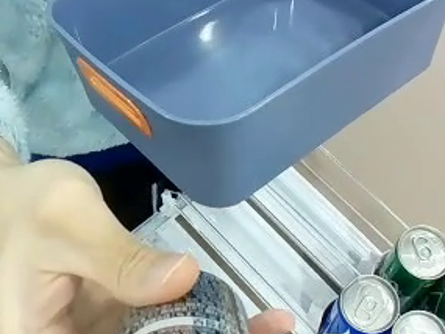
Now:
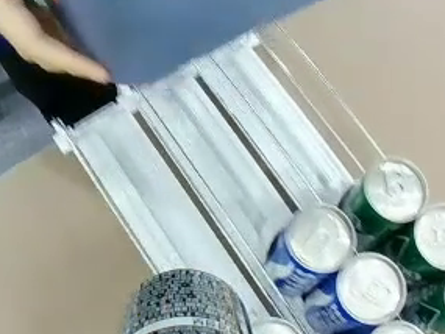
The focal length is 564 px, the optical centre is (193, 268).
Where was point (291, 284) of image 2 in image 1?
out of view
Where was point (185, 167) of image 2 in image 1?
[231, 262]
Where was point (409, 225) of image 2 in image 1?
[441, 281]
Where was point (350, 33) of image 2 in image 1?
[355, 120]
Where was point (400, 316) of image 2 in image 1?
out of view
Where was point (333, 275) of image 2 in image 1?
out of view
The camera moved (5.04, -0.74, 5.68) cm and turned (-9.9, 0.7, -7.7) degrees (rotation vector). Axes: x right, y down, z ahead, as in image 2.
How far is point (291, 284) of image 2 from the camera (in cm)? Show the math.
Same point in image 1: out of view, so can't triangulate
Depth ≈ 46.4 cm
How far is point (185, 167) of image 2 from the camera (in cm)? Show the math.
Same point in image 1: (231, 262)
Lens distortion: small
With the camera's turn undone = (231, 262) rotated by (9.9, -0.7, 7.7) degrees = (232, 169)
Shift in x = 232 - 185 = 47 px
Pixels from centre = 232 - 193 = 39 px
Depth = (focal length × move right - pixels from centre × move ahead) / shift = (564 × 5.04 - 39 × 5.68) / 47 = (2842.56 - 221.52) / 47 = 2621.04 / 47 = 55.8 cm
